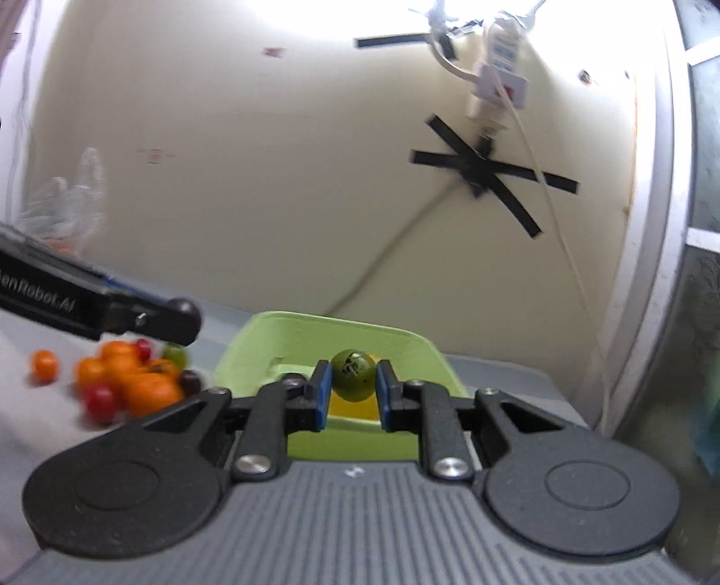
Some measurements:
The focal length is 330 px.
[request] I want to know how far the point at [436, 379] is from the camera. Tell me briefly.
[reply] Measured from the camera, the point at [436, 379] is 274mm away.
[request] Measured from the camera, is the plastic bag seen at [68, 211] farther than the point at [90, 369]?
[reply] yes
[request] what is distance of the green tomato seen at [353, 374] to the camera
Answer in a sentence.
[reply] The green tomato seen at [353, 374] appears at a camera distance of 135mm.
[request] Tell me whether the point at [132, 412] is closer to the camera than the point at [387, 312].
[reply] yes
[request] ok so the point at [497, 335] and the point at [519, 436], which one is further away from the camera in this shot
Answer in a sentence.
[reply] Of the point at [497, 335] and the point at [519, 436], the one farther from the camera is the point at [497, 335].
[request] The point at [329, 150]: less than 1000mm from camera?
[reply] yes
[request] Next, the distance between the plastic bag seen at [68, 211] and the green tomato seen at [353, 374]. Answer in a sentence.
[reply] The direct distance between the plastic bag seen at [68, 211] and the green tomato seen at [353, 374] works out to 636mm.
[request] Let me check the distance from the point at [132, 412] to the point at [436, 379]. Answer in a sentence.
[reply] The point at [436, 379] lies at a distance from the point at [132, 412] of about 244mm.
